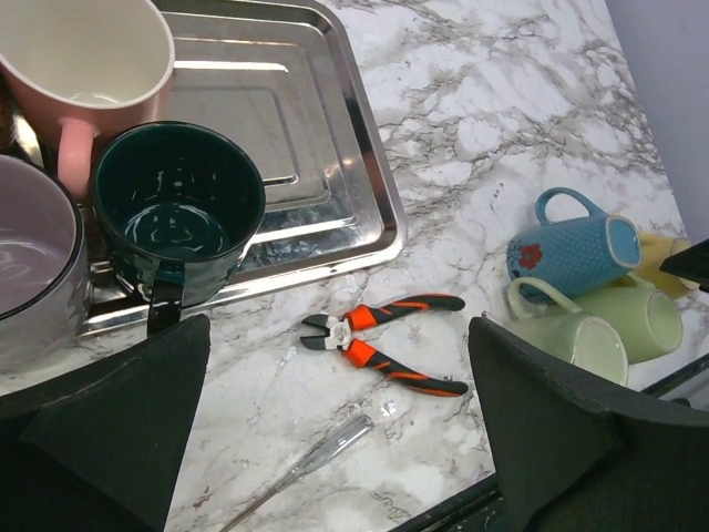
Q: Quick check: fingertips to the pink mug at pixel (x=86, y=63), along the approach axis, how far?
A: 192 mm
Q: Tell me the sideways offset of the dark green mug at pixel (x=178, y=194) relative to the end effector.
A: 117 mm to the left
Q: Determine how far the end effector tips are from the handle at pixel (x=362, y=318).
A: 198 mm
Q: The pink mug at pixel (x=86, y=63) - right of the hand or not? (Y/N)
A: N
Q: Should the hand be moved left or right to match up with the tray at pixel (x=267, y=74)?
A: left
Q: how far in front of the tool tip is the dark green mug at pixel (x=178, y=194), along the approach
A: 152 mm
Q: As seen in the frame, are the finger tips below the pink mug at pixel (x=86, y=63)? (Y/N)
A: Y
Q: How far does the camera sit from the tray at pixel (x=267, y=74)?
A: 378 mm
